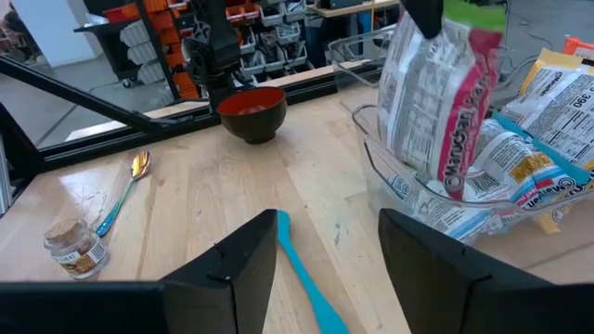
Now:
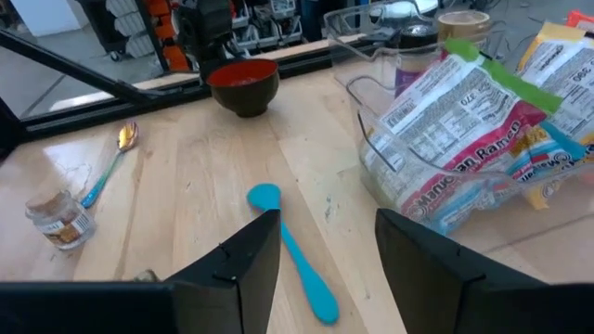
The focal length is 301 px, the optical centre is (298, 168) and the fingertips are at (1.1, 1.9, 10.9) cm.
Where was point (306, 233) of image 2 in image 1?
[316, 260]
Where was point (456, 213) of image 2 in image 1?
[464, 238]
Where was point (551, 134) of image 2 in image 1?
[554, 160]
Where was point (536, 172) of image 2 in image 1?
[542, 197]
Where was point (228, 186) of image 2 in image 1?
[238, 213]
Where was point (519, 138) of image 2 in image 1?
[522, 164]
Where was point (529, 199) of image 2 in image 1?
[539, 224]
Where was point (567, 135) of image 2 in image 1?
[572, 160]
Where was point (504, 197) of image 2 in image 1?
[512, 222]
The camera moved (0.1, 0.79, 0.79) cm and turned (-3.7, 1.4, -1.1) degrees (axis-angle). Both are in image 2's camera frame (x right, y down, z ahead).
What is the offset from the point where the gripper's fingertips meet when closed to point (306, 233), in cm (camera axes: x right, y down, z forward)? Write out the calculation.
Same point in image 1: (316, 260)
Lens distortion: small
Corrected for the turn = (316, 260) rotated by (3.7, -1.4, 1.1) degrees = (307, 239)
Parallax in y = 239 - 233 = 6 px, too small to triangulate
Depth ≈ 28.6 cm
Right of the camera = (x - centre x) × depth / focal length = (306 - 298) × 28.6 / 301 = 0.8 cm
Down from the camera = (y - centre y) × depth / focal length = (233 - 168) × 28.6 / 301 = 6.2 cm
Offset = (right, down, depth) - fingertips = (0.8, 6.2, 28.6) - (1.1, 1.9, 10.9) = (-0.3, 4.3, 17.7) cm
Between the fingers? no
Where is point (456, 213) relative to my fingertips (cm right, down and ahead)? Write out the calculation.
Same point in image 1: (464, 238)
Lens distortion: small
Corrected for the turn = (464, 238) rotated by (3.7, -1.4, 1.1) degrees = (451, 220)
Parallax in y = 220 - 213 = 7 px, too small to triangulate
Depth ≈ 24.3 cm
Right of the camera = (x - centre x) × depth / focal length = (456 - 298) × 24.3 / 301 = 12.8 cm
Down from the camera = (y - centre y) × depth / focal length = (213 - 168) × 24.3 / 301 = 3.6 cm
Offset = (right, down, depth) - fingertips = (12.8, 3.6, 24.3) - (1.1, 1.9, 10.9) = (11.7, 1.7, 13.4) cm
Between the fingers? no
